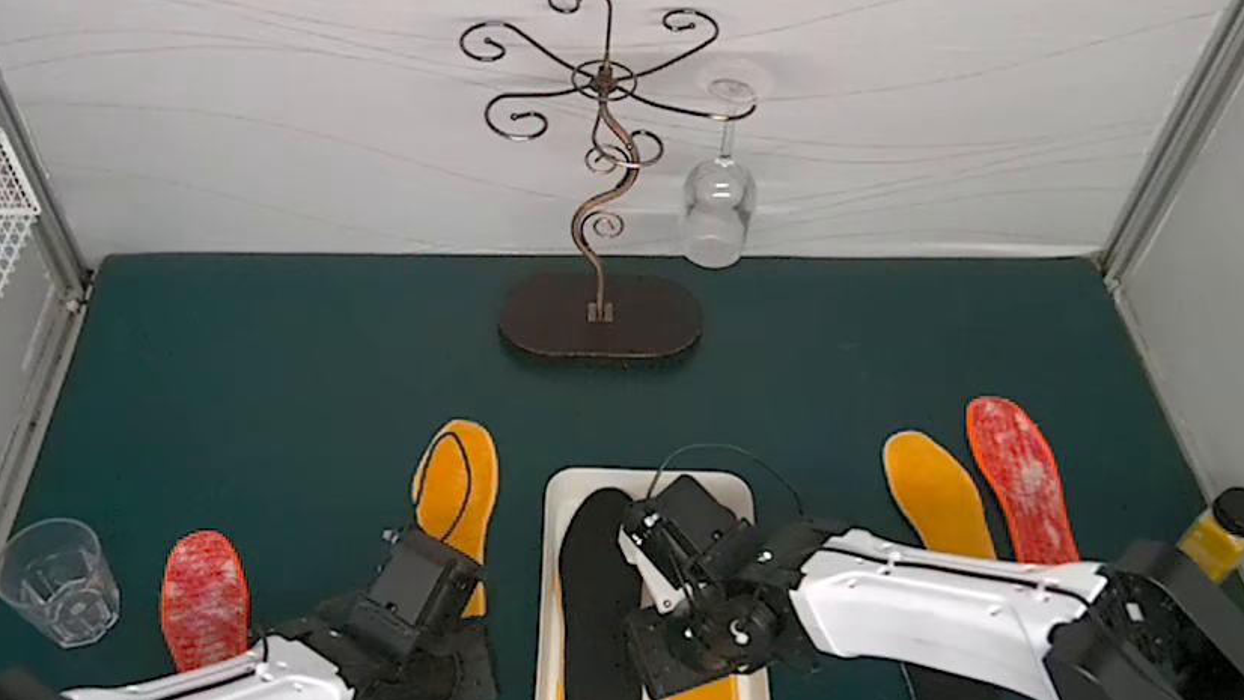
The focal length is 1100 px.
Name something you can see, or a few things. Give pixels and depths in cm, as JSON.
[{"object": "hanging wine glass", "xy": [720, 200], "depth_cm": 99.6}, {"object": "brown metal glass rack", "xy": [553, 319], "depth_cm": 117.6}, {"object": "clear plastic cup", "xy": [54, 571], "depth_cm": 95.7}]
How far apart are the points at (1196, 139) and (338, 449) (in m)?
0.922
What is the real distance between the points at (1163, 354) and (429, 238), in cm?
83.1
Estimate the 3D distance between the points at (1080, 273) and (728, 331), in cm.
43.5
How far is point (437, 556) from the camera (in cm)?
72.2
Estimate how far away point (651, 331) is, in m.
1.178
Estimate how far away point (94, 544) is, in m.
0.917
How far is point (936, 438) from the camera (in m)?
1.089
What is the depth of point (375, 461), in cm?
107.3
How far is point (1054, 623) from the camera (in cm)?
51.7
